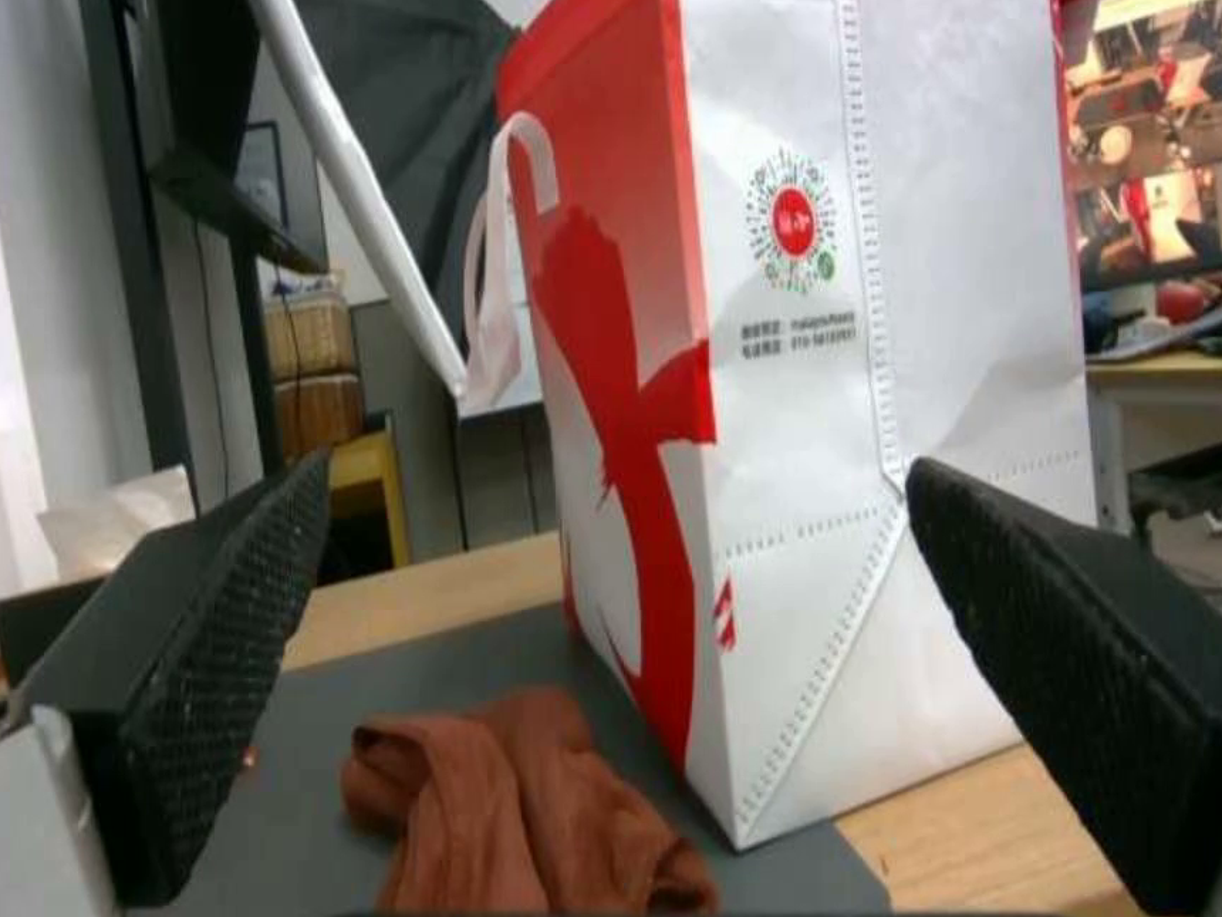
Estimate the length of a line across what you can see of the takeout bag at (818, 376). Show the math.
Physical size ≈ 26.1 cm
Edge pixels: (546, 397), (1080, 357)
Size in the image = √((1080 − 546)² + (397 − 357)²) = 535 px
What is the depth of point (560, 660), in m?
0.509
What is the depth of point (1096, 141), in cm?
108.1
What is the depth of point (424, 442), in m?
2.774
